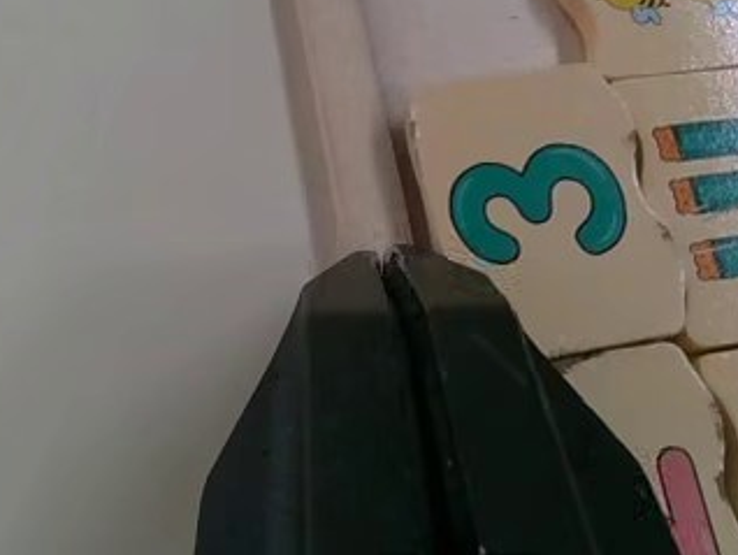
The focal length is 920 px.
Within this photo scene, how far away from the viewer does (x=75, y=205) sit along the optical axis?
10.8 cm

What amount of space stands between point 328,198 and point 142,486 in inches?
1.56

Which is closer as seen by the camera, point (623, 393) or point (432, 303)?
point (432, 303)

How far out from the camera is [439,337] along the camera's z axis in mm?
79

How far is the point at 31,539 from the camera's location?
0.316ft

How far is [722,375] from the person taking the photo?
0.360 feet

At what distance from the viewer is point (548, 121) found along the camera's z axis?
11.6cm

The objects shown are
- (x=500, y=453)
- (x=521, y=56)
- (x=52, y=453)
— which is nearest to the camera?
(x=500, y=453)

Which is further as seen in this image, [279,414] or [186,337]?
[186,337]

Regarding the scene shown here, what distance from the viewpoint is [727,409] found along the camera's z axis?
0.356 feet

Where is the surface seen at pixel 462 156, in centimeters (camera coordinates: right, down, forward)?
(1.1, -1.5, 11.3)

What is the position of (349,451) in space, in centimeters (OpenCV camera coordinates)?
(-0.2, 1.2, 6.8)

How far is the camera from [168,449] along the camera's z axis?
10.1cm

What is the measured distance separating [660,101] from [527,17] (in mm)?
21

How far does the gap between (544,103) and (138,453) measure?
0.065m

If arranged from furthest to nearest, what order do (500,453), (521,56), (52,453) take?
1. (521,56)
2. (52,453)
3. (500,453)

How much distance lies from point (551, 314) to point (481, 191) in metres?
0.017

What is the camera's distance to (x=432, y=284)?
0.089 metres

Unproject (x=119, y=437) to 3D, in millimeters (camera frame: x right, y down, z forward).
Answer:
(-27, 17, 101)

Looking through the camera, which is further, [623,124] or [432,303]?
[623,124]

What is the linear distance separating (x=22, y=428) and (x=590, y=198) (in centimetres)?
7.1

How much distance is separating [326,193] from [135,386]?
3.2 cm

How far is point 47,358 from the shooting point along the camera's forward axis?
10.2cm
